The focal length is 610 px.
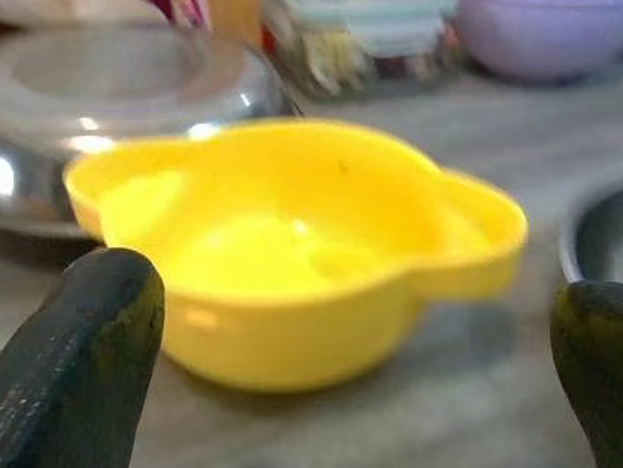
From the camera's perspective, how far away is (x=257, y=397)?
19.2 cm

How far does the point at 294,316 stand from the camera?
5.92 inches

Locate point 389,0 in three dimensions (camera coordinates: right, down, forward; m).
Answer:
(0.048, -0.143, 0.377)

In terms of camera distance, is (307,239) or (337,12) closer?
(307,239)

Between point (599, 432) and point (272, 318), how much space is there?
0.270 ft

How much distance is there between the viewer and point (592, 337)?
0.285 feet

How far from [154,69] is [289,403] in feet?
0.57

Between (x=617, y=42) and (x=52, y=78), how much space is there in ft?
1.12

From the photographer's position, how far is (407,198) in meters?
0.22

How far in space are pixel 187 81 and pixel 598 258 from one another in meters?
0.19

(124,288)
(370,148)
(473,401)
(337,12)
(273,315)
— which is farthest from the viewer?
(337,12)

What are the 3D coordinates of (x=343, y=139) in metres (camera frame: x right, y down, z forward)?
(0.012, -0.036, 0.231)

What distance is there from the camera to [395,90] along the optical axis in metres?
0.41

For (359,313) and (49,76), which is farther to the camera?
(49,76)

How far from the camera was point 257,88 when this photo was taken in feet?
0.94

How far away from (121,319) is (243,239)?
0.16m

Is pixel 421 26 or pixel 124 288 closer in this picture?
pixel 124 288

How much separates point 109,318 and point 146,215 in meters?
0.14

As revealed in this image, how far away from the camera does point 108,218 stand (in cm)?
19.8

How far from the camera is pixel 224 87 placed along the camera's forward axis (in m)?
0.28

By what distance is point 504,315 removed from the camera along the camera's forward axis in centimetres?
22.0

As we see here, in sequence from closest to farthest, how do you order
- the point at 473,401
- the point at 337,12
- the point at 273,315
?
1. the point at 273,315
2. the point at 473,401
3. the point at 337,12

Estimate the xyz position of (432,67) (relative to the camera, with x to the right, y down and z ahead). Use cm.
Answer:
(8.1, -11.1, 40.8)
